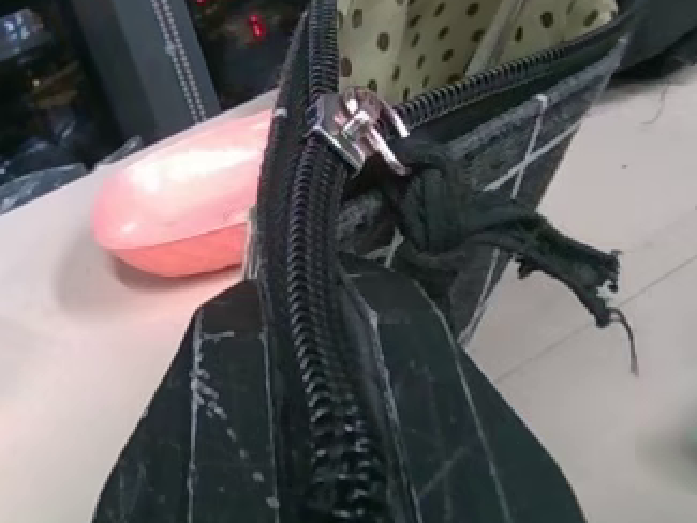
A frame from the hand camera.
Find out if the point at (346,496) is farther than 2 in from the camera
yes
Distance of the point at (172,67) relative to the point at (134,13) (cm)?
6.4 cm
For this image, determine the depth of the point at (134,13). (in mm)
807 mm
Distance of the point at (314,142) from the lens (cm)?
9.3 cm
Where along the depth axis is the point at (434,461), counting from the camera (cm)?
6.5 cm
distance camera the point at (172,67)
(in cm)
83.5 cm
